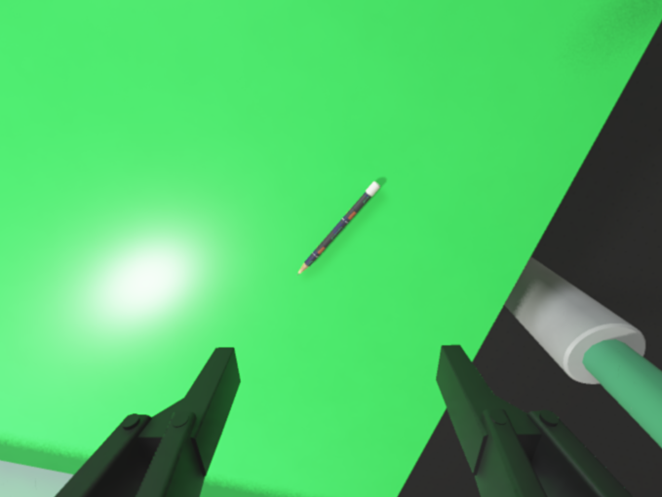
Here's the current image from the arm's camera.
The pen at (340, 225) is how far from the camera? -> Approx. 31.5cm
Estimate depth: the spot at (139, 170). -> Approx. 31.1cm
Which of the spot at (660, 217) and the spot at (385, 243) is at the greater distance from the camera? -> The spot at (660, 217)
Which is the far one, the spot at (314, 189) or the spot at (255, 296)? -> The spot at (255, 296)
